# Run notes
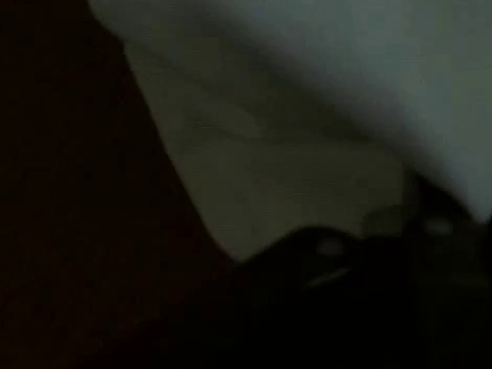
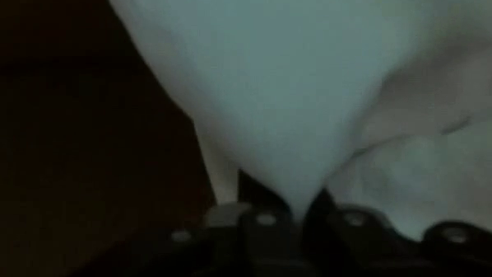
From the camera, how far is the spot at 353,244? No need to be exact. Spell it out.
Twelve centimetres
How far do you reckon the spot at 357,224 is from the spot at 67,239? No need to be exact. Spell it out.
Thirty-seven centimetres
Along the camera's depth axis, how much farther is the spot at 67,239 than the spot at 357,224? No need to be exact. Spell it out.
Thirty-two centimetres
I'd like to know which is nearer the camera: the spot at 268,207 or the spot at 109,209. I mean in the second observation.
The spot at 268,207
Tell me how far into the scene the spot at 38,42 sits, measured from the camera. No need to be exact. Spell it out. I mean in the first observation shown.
Thirty centimetres
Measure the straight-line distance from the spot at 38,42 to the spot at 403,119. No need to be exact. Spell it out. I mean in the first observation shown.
Twenty-one centimetres
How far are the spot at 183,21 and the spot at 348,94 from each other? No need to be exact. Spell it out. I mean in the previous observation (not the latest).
Three centimetres
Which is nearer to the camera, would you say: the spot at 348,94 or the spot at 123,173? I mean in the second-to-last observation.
The spot at 348,94
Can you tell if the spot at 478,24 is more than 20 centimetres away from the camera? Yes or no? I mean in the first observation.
No
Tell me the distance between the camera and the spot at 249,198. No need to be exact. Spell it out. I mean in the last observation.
Fifteen centimetres
